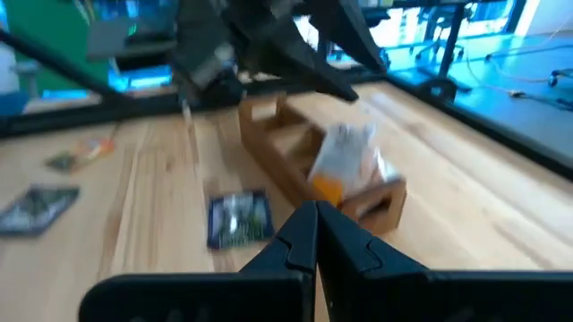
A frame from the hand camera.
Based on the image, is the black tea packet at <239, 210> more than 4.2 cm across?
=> yes
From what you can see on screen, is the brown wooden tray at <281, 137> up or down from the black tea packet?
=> up
